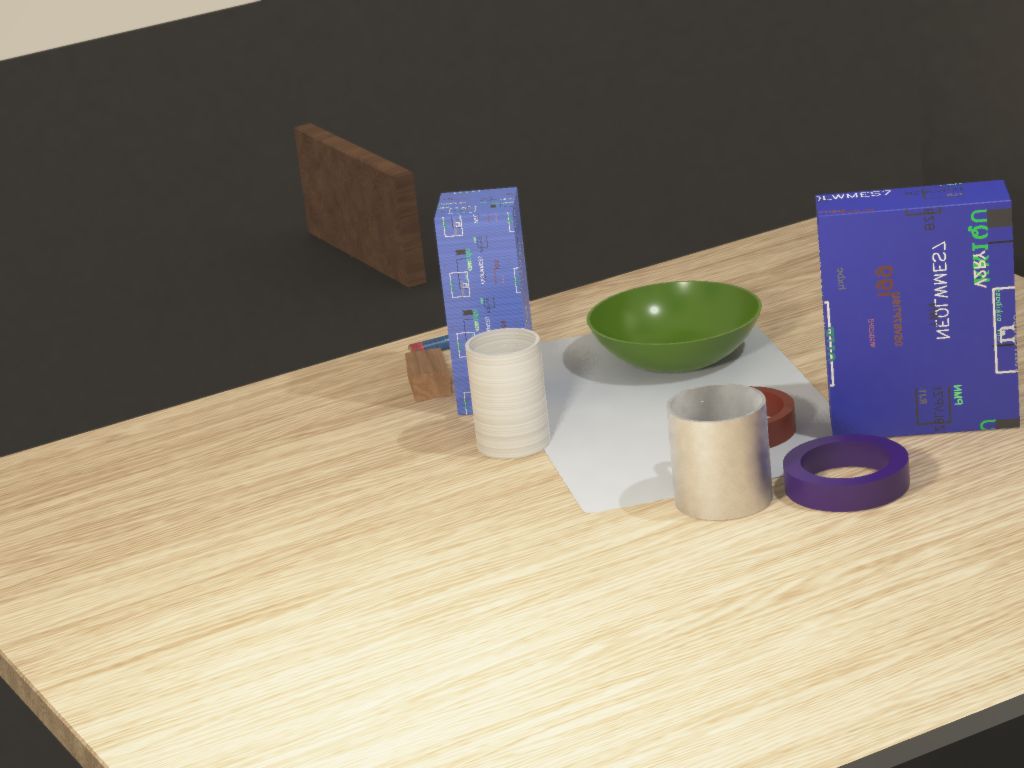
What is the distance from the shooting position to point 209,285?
5.177 m

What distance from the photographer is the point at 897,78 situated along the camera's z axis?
19.533 ft

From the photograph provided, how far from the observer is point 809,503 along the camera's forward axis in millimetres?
2310

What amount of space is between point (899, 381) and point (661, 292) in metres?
0.368

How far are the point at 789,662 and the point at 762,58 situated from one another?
4.257 meters

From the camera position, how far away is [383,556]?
2.314 m

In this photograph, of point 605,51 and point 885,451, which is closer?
point 885,451

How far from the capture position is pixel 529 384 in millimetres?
2453

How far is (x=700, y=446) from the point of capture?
7.503 ft

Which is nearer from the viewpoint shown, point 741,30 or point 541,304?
point 541,304

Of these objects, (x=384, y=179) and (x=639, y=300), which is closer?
(x=639, y=300)

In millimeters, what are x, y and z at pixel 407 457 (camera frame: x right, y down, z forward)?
(-94, 66, 2502)

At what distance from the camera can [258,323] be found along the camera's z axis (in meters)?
4.960

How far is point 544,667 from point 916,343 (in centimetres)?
50.3

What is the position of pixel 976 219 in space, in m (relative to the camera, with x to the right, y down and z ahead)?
(0.393, -0.139, 2.349)

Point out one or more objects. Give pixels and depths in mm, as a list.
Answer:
- box (919, 309): 2382 mm
- bowl (675, 324): 2701 mm

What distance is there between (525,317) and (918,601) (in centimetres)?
56.0

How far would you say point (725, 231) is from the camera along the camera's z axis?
16.914ft
